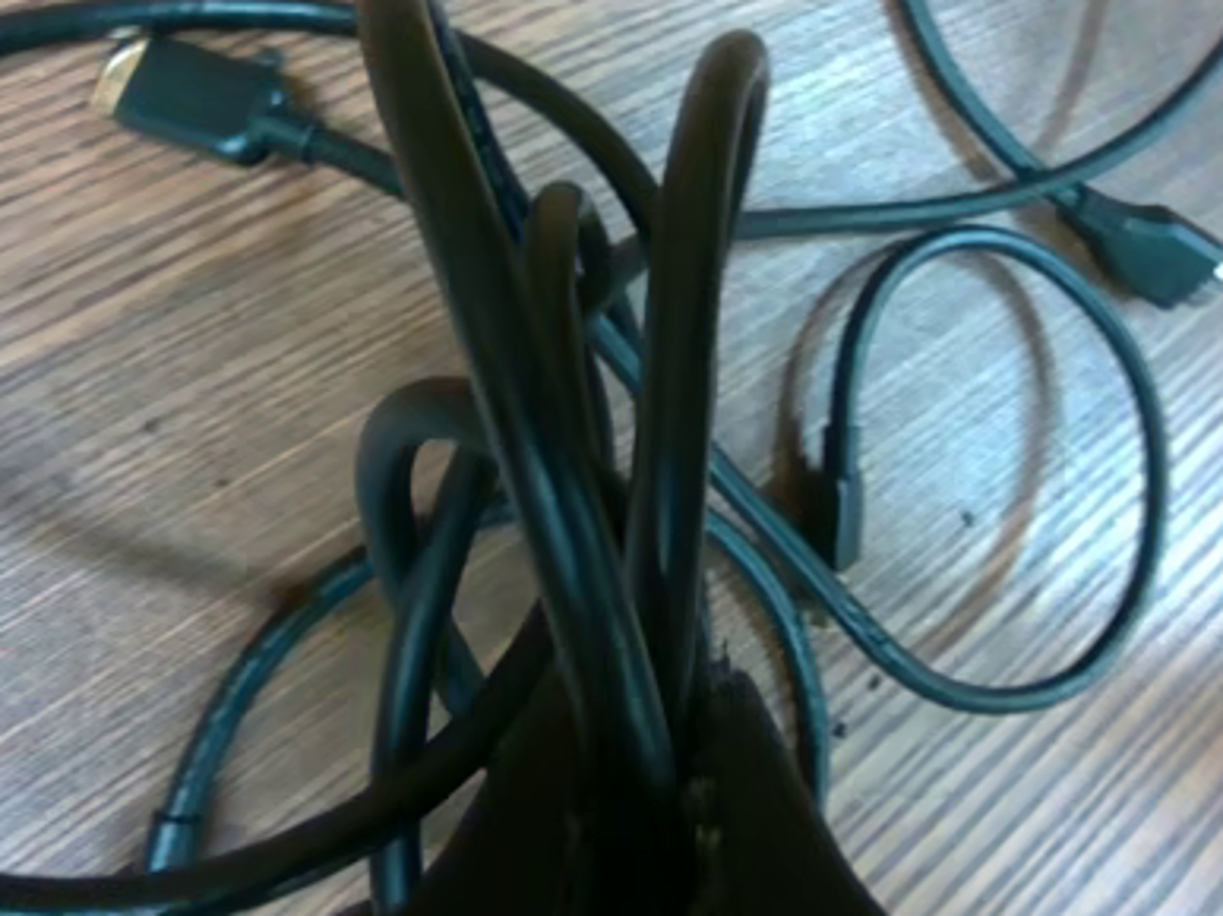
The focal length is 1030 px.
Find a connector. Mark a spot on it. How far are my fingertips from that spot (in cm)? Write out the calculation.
Where the fingertips would meet: at (643, 722), depth ≈ 9.5 cm
Connector: at (1161, 257), depth ≈ 24.3 cm
Ahead = object depth − fingertip depth = 24.3 − 9.5 = 14.8 cm
Right of the fingertips ≈ 12.2 cm
Down from the fingertips ≈ -5.8 cm
Total distance = √(ahead² + right² + down²) = √(14.8² + 12.2² + (-5.8)²) = 20.0 cm
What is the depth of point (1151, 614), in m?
0.261
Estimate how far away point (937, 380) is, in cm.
22.8
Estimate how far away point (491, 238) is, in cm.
7.6
